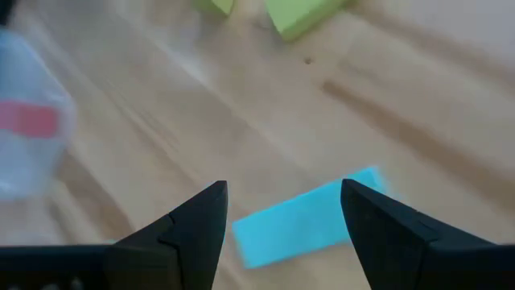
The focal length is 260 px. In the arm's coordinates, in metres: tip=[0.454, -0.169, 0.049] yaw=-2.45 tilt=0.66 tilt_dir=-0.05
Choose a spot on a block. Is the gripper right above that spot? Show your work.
Block: pixel (310, 217)
Going straight down, the gripper lands at: (316, 184)
Offset right in the image ≈ -0.003 m
Offset up in the image ≈ -0.017 m
Image right, in the arm's axes = (cos(yaw), sin(yaw)) = (cos(-2.45), sin(-2.45)) = (-0.770, -0.638)
Image up, in the arm's axes = (-sin(yaw), cos(yaw)) = (0.638, -0.770)
Move = offset right × image right + offset up × image up = -0.003 × (-0.770, -0.638) + (-0.017) × (0.638, -0.770) = (-0.009, 0.015) m
Target = tip + move = (0.454, -0.169) + (-0.009, 0.015) = (0.445, -0.154) m
Distance to move = √((-0.009)² + 0.015²) = 0.017 m
Lined up (within 0.02 m)? 0.017 < 0.02, so yes
